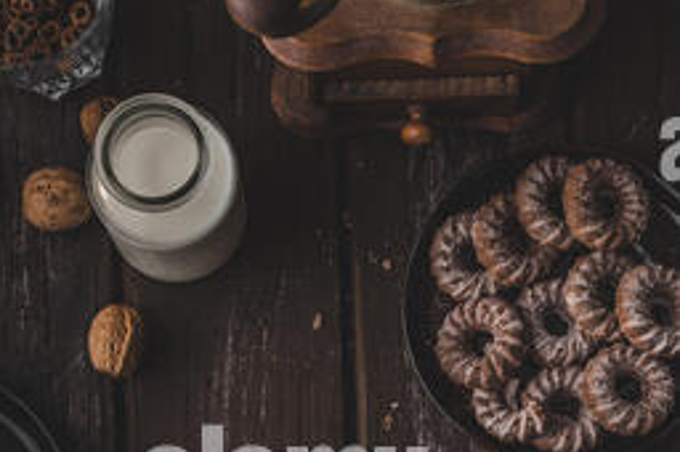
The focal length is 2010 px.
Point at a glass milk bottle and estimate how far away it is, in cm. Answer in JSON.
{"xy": [168, 187], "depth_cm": 117.9}
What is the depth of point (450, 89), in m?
1.20
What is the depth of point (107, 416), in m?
1.27
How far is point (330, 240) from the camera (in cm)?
126.5
